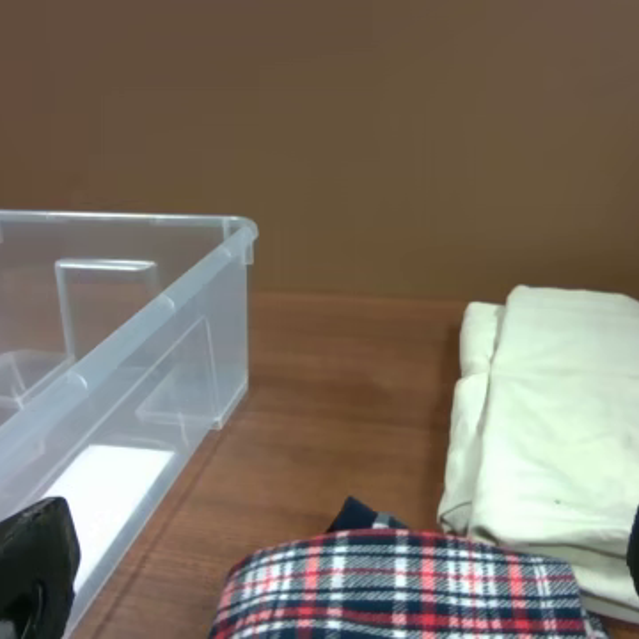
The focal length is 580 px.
- distance from fingertips to the white cloth at pixel [591, 433]: 292 millimetres
